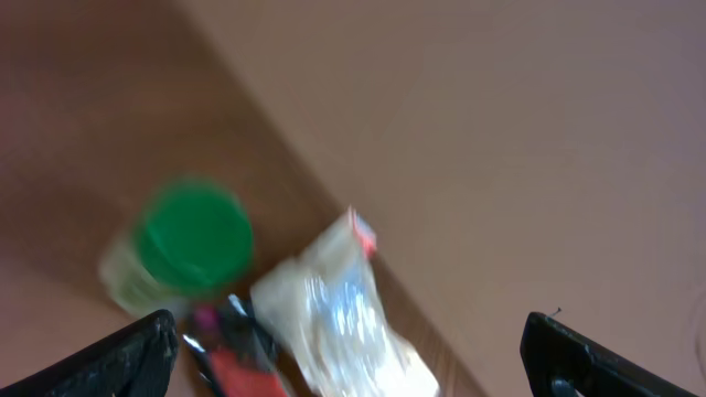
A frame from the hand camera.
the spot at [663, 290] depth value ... 36.6 centimeters
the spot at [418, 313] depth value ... 48.0 centimeters
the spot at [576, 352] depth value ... 7.3 centimeters
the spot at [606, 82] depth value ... 32.5 centimeters
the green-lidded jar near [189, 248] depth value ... 21.1 centimeters
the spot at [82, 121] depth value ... 28.6 centimeters
